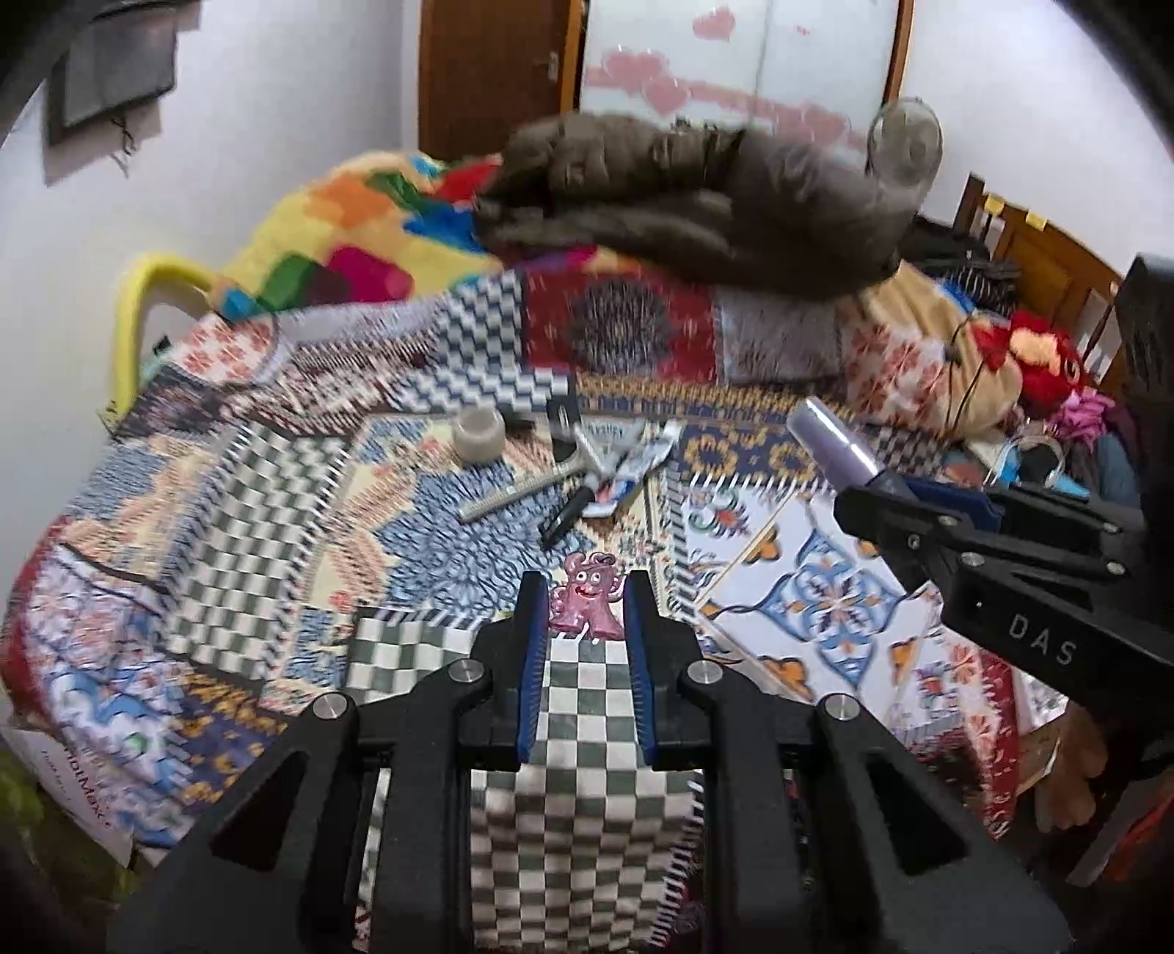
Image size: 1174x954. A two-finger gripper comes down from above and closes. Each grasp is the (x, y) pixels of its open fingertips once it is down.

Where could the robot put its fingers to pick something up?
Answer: [[442, 451], [519, 438]]

